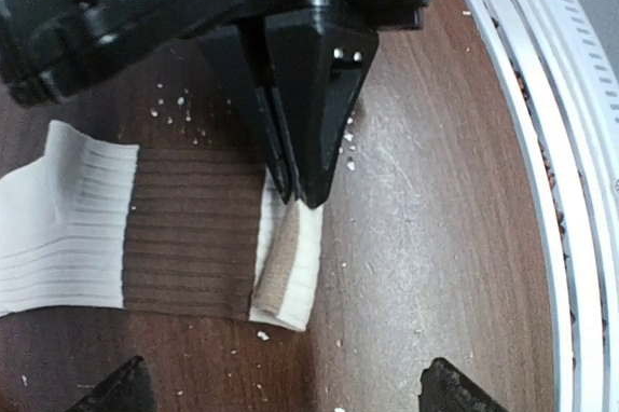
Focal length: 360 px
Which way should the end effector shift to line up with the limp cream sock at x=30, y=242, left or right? Left.
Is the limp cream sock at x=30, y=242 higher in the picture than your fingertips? Yes.
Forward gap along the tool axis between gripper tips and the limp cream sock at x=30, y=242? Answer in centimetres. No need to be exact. 7 cm.
